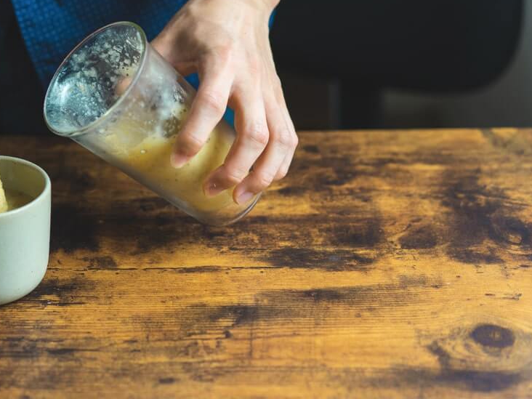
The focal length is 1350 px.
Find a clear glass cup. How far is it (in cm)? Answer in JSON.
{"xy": [139, 119], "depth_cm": 84.8}
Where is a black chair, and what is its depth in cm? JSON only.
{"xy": [399, 4], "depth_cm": 165.2}
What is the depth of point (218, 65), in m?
0.891
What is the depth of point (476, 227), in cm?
95.4
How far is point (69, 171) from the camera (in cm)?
105.1
